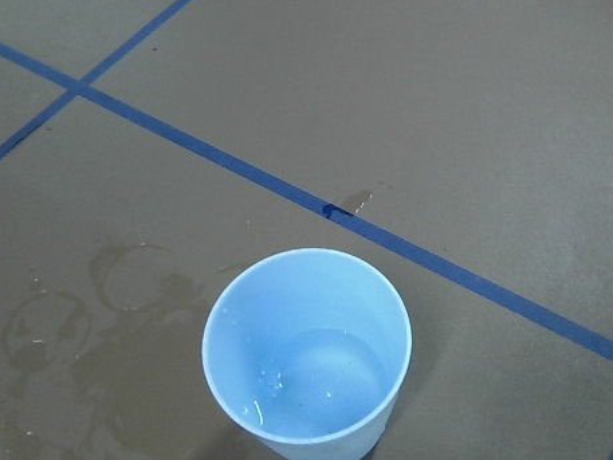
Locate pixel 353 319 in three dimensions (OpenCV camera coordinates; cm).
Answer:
(2.1, 4.1, 27.9)

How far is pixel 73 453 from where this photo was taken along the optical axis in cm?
30.0

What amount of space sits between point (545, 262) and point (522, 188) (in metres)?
0.052

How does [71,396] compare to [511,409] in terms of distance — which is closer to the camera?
[511,409]

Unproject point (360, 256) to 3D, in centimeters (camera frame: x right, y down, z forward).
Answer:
(3.0, 1.5, 34.5)

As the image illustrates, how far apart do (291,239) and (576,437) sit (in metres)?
0.179

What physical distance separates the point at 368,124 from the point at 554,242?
141 mm

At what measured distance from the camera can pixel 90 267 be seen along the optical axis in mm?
361

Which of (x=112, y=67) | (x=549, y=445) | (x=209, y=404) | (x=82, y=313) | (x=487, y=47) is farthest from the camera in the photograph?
(x=112, y=67)

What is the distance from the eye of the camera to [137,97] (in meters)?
0.441

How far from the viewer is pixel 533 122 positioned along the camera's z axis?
0.387 meters

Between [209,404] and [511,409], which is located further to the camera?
[209,404]

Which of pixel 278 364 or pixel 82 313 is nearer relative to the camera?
pixel 278 364

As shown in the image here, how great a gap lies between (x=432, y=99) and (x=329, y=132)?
2.89 inches

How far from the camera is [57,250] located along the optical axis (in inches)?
14.60

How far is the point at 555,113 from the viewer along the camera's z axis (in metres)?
0.389

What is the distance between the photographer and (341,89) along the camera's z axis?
42.3 cm

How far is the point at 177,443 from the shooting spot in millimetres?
296

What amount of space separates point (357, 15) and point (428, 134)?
13.4cm

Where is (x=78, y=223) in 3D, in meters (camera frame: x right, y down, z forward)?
(-0.136, -0.004, 0.381)

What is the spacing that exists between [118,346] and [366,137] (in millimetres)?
193

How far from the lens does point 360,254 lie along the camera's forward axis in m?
0.346

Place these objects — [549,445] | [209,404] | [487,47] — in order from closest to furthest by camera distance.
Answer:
1. [549,445]
2. [209,404]
3. [487,47]
